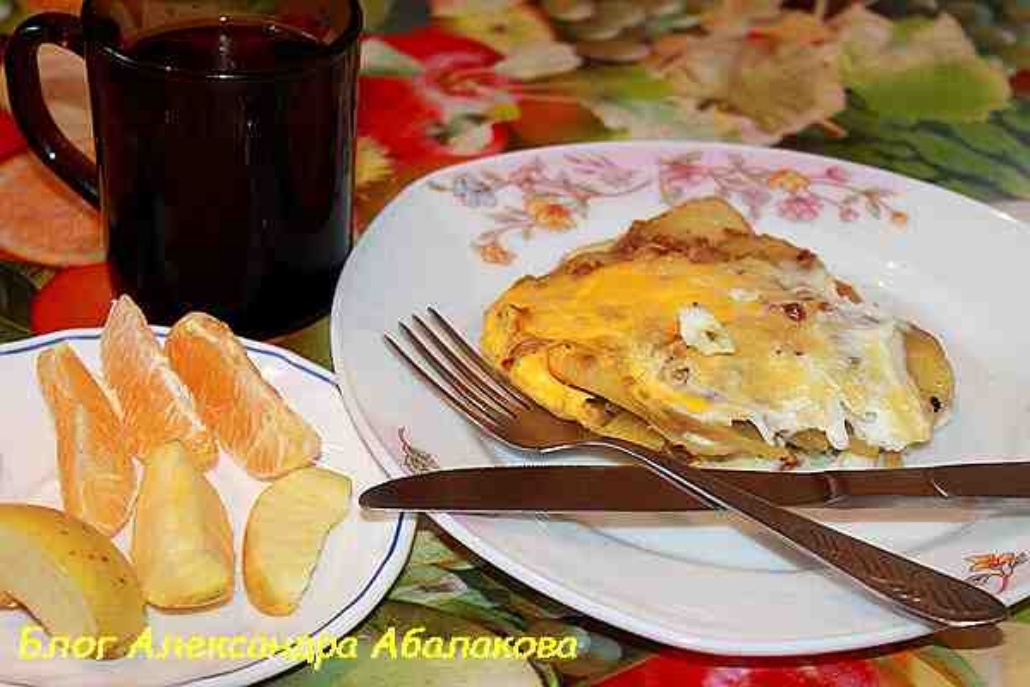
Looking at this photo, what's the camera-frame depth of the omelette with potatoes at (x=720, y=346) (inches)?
23.6 inches or so.

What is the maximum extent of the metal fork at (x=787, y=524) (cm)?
My estimate is 18.1 centimeters.

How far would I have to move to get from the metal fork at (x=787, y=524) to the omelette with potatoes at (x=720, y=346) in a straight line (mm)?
Just about 65 millimeters.

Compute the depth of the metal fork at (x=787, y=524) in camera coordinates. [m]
Maybe 0.557 meters.

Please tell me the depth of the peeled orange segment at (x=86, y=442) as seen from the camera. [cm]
Roughly 58.2 centimeters.

